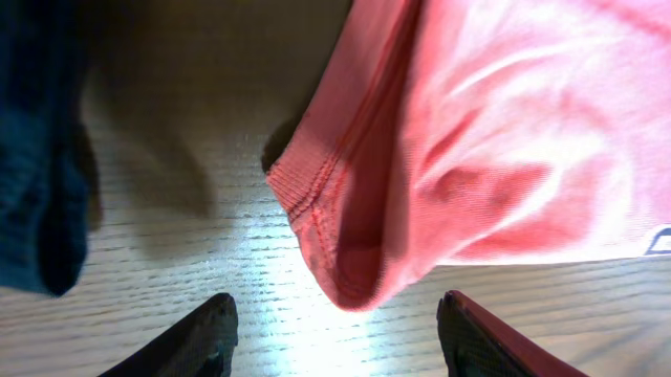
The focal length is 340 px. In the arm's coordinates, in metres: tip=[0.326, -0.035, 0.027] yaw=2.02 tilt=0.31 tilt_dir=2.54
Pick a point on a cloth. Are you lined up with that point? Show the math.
Cloth: pixel (43, 186)
Spot straight below the gripper: (310, 252)
Error right in the picture ≈ -0.070 m
Error up in the picture ≈ 0.036 m
Picture right, in the arm's axes = (cos(yaw), sin(yaw)) = (cos(2.02), sin(2.02)) = (-0.434, 0.901)
Picture up, in the arm's axes = (-sin(yaw), cos(yaw)) = (-0.901, -0.434)
Move = error right * picture right + error up * picture up = -0.070 * (-0.434, 0.901) + 0.036 * (-0.901, -0.434) = (-0.002, -0.079) m
Target = tip + move = (0.326, -0.035) + (-0.002, -0.079) = (0.324, -0.114) m
Distance to move = sqrt((-0.002)^2 + (-0.079)^2) = 0.079 m
Lined up (within 0.02 m)? 0.079 >= 0.02, so no
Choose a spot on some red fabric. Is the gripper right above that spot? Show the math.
Red fabric: pixel (476, 155)
Spot straight below the gripper: (310, 252)
Error right in the picture ≈ 0.067 m
Error up in the picture ≈ 0.034 m
Picture right, in the arm's axes = (cos(yaw), sin(yaw)) = (cos(2.02), sin(2.02)) = (-0.434, 0.901)
Picture up, in the arm's axes = (-sin(yaw), cos(yaw)) = (-0.901, -0.434)
Move = error right * picture right + error up * picture up = 0.067 * (-0.434, 0.901) + 0.034 * (-0.901, -0.434) = (-0.060, 0.046) m
Target = tip + move = (0.326, -0.035) + (-0.060, 0.046) = (0.266, 0.011) m
Distance to move = sqrt((-0.060)^2 + 0.046^2) = 0.076 m
Lined up (within 0.02 m)? 0.076 >= 0.02, so no
